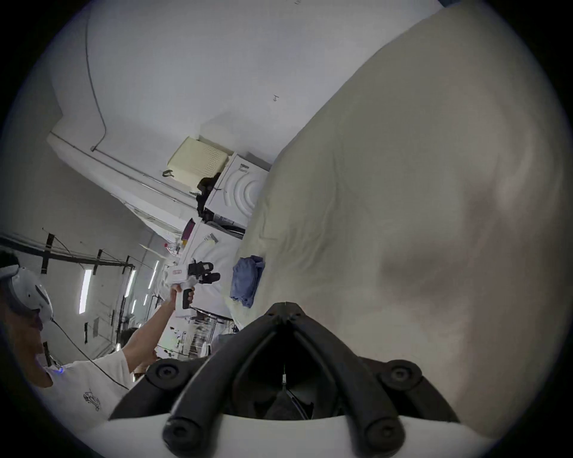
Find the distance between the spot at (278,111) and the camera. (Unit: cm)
102.1 cm
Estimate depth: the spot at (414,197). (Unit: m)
0.190 m
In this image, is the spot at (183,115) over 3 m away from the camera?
no
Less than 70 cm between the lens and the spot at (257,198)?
no
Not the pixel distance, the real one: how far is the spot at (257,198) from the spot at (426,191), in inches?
48.3 in
